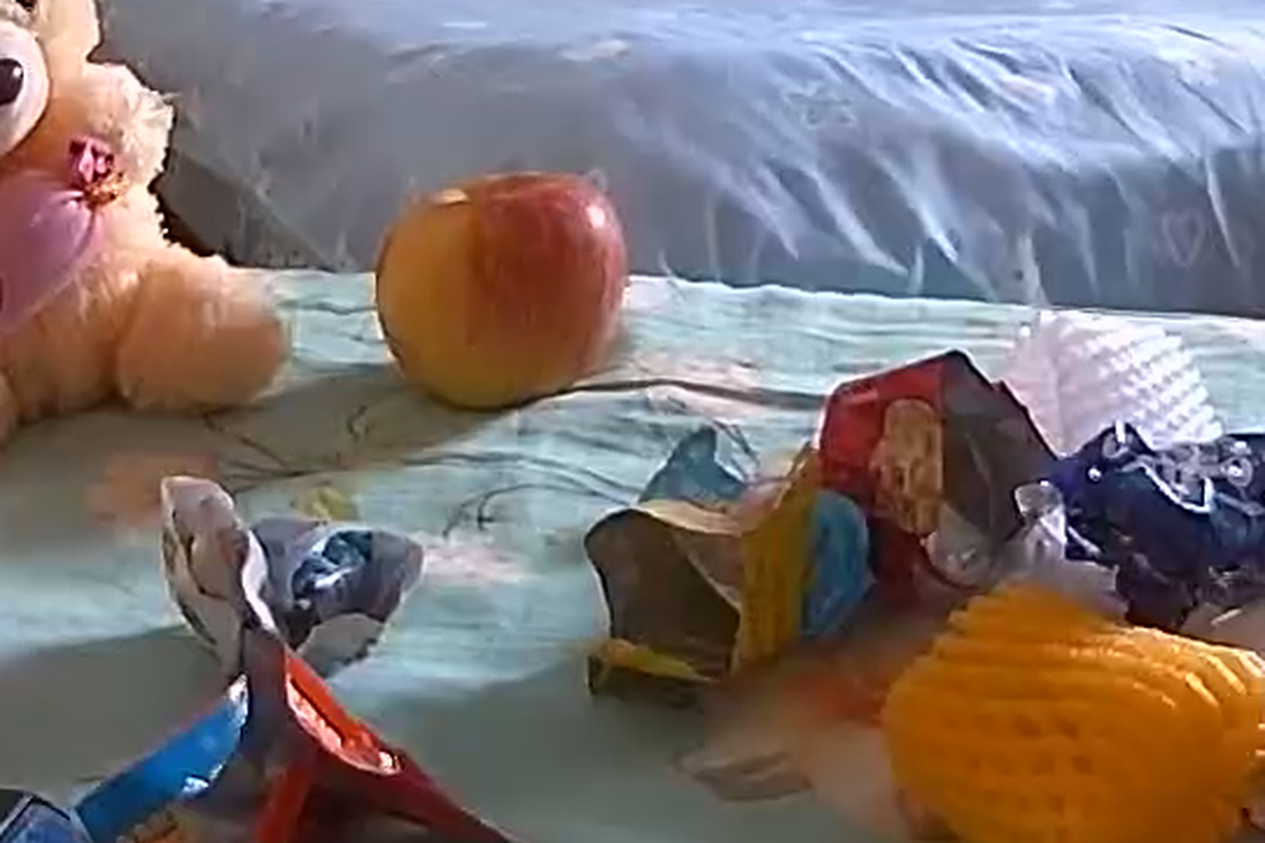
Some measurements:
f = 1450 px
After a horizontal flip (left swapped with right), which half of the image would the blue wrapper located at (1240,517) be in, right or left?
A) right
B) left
B
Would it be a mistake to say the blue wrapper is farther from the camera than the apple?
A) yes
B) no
A
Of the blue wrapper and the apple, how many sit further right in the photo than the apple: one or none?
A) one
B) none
A
